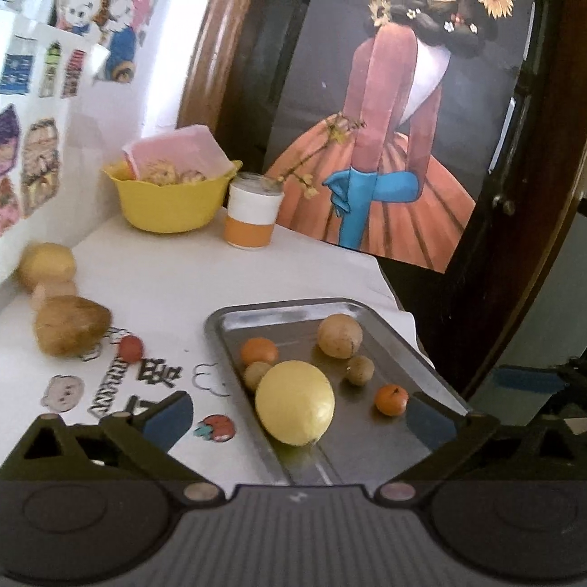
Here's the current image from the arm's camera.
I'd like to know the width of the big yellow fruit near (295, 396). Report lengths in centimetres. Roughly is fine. I'd say 6 cm.
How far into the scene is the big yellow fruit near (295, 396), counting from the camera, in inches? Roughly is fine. 9 in or so.
